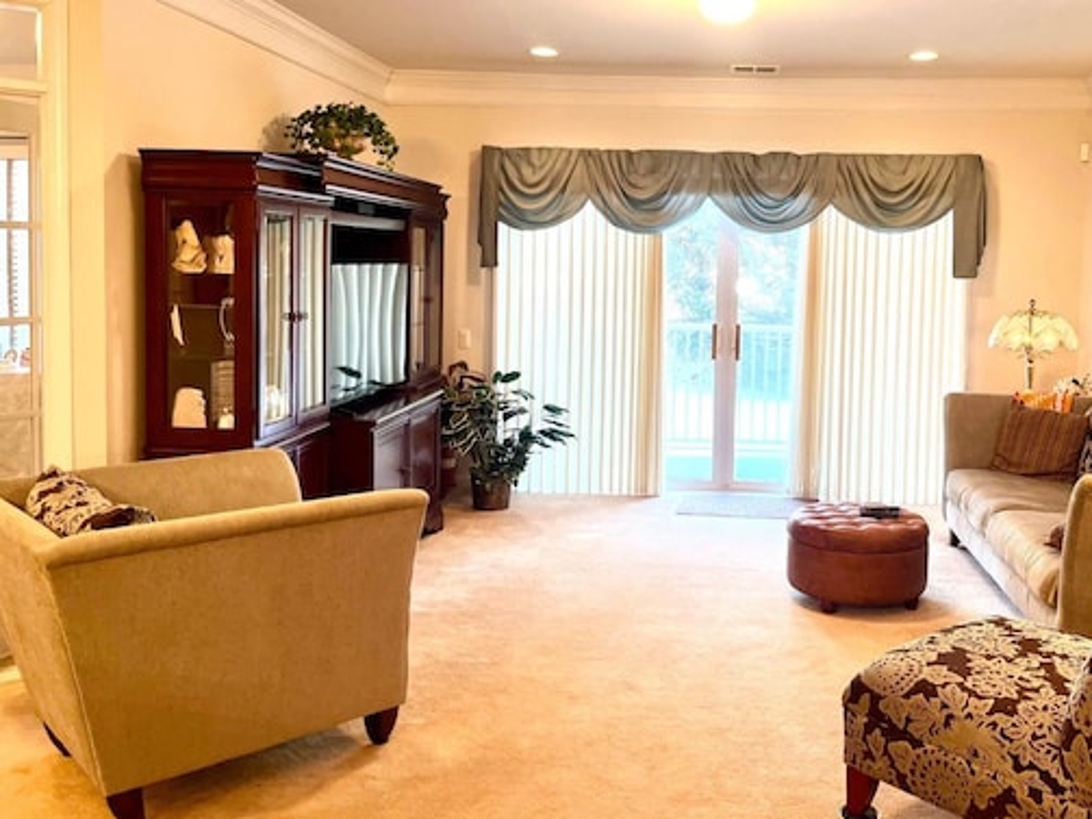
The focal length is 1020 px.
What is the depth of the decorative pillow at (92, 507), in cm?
274.0
